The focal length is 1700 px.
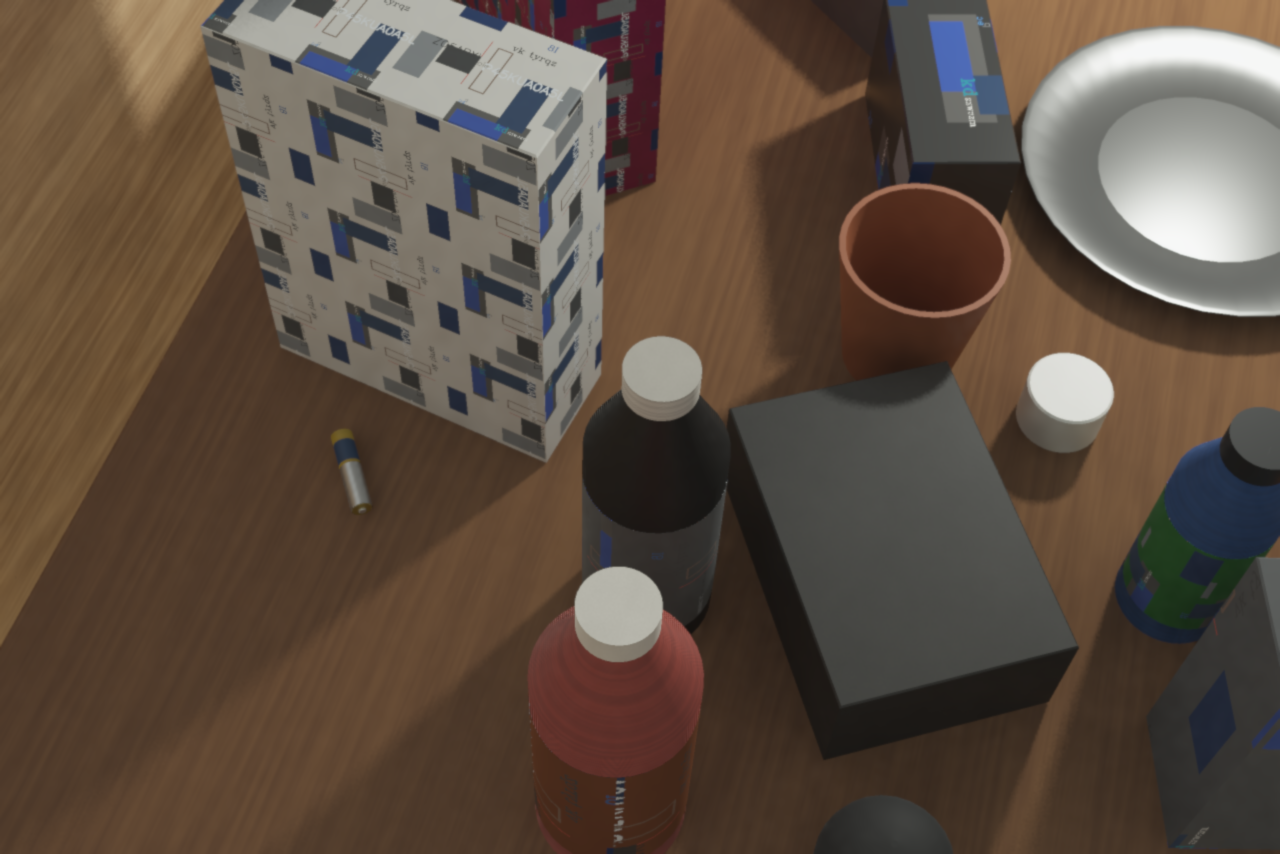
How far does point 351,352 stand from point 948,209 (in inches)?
11.74

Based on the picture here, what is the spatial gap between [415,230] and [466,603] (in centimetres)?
17.7

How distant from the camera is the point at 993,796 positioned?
73.9 centimetres

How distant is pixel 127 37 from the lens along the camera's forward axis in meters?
1.05

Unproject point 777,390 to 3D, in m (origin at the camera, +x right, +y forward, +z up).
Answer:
(0.069, 0.853, 0.018)

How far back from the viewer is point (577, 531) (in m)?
0.81

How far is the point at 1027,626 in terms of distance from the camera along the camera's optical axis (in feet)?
2.37

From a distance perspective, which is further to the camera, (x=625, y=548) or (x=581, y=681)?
(x=625, y=548)

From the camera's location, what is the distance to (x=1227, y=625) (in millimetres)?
665

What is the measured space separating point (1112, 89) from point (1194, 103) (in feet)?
0.16

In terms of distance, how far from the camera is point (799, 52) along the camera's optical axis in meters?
0.98

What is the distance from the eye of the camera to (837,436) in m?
0.77

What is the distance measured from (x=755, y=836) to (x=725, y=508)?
6.40 inches

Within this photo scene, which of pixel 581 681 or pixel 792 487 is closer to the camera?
pixel 581 681

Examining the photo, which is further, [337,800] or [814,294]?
[814,294]

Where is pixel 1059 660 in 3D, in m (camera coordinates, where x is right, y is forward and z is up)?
(0.179, 0.723, -0.099)

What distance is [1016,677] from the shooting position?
72.6cm
